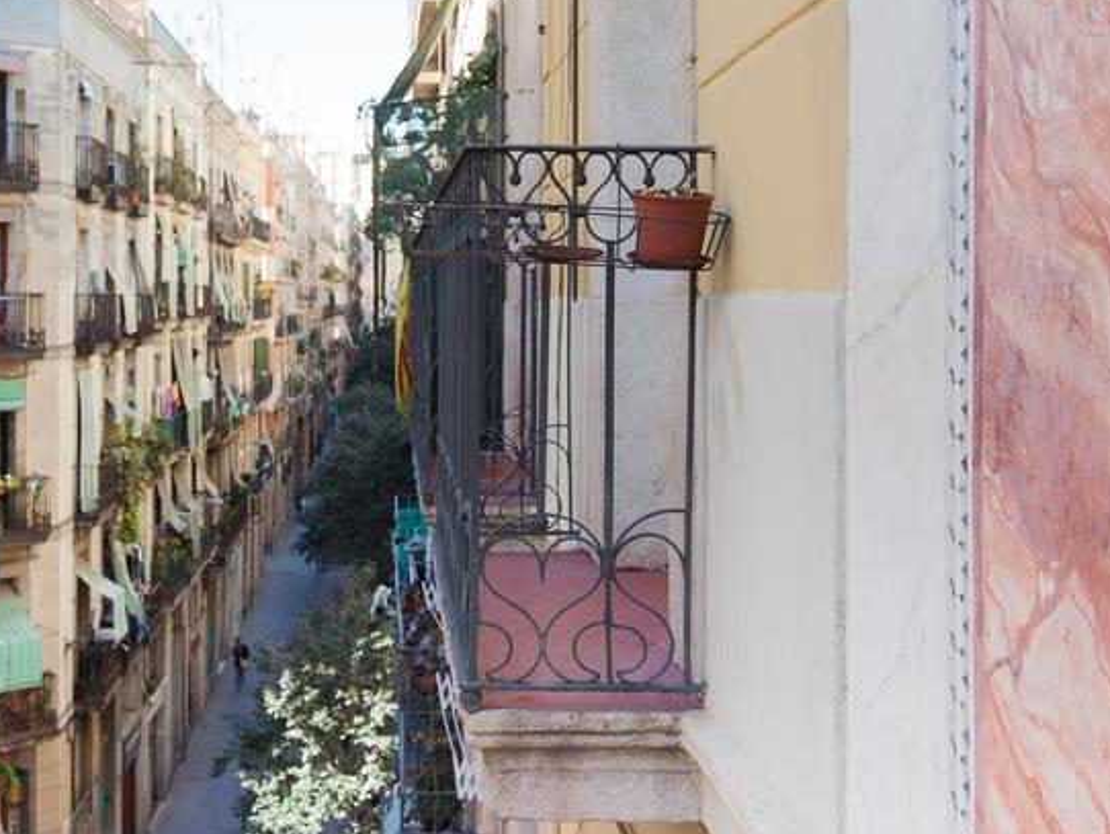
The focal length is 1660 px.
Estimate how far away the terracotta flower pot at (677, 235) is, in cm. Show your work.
Opposite edges: (635, 230), (710, 230)
Physical span ≈ 20.6 cm
Apparent span = 710 - 635 = 75 px
Depth = focal length * physical span / apparent span = 1660 * 20.6 / 75 = 455.9 cm
